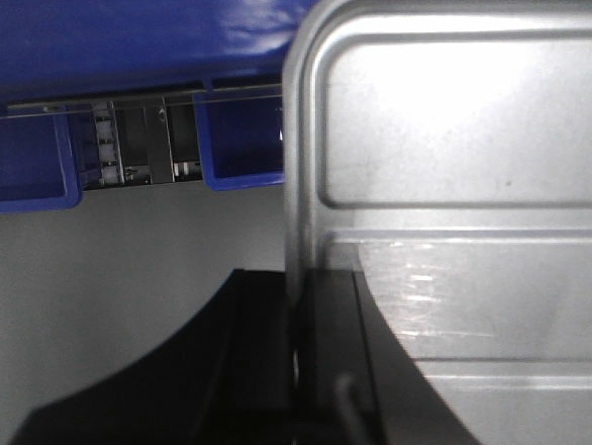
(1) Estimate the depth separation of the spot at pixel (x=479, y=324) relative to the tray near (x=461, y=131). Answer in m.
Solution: From the viewpoint, the spot at pixel (x=479, y=324) is farther than the tray near (x=461, y=131) by approximately 0.022 meters.
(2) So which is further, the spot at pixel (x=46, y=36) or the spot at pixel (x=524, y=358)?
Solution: Of the spot at pixel (x=46, y=36) and the spot at pixel (x=524, y=358), the camera is farther from the spot at pixel (x=524, y=358).
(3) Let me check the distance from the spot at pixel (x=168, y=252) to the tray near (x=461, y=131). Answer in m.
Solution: The distance separating the spot at pixel (x=168, y=252) and the tray near (x=461, y=131) is roughly 0.950 meters.
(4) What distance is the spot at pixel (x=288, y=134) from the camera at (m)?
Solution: The picture puts the spot at pixel (x=288, y=134) at a depth of 0.109 meters.
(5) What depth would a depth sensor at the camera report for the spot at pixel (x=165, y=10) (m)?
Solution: The camera sees the spot at pixel (x=165, y=10) at a depth of 0.104 meters.
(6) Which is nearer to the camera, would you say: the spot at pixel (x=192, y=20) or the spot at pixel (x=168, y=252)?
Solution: In this photo, of the spot at pixel (x=192, y=20) and the spot at pixel (x=168, y=252), the one closer to the camera is the spot at pixel (x=192, y=20).
